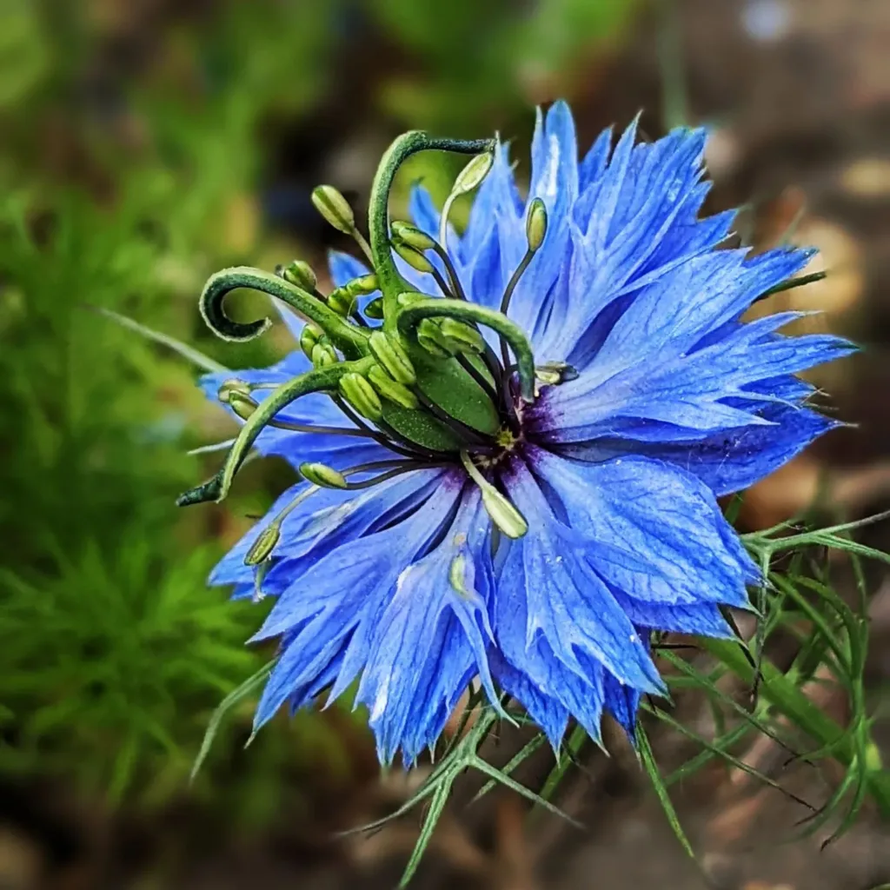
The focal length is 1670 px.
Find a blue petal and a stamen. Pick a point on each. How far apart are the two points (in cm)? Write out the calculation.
Blue petal: pixel (723, 447), depth ~ 9.5 cm
Stamen: pixel (534, 244), depth ~ 9.9 cm
Offset across the image ~ 1.6 cm
Depth offset = 9.9 - 9.5 = 0.4 cm
Straight-line distance = sqrt(offset across the image**2 + depth offset**2) = sqrt(1.6**2 + 0.4**2) = 1.6 cm
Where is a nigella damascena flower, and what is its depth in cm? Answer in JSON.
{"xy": [512, 436], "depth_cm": 10.3}
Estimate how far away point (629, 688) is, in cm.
9.3
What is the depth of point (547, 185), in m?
0.107
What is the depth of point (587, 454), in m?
0.101
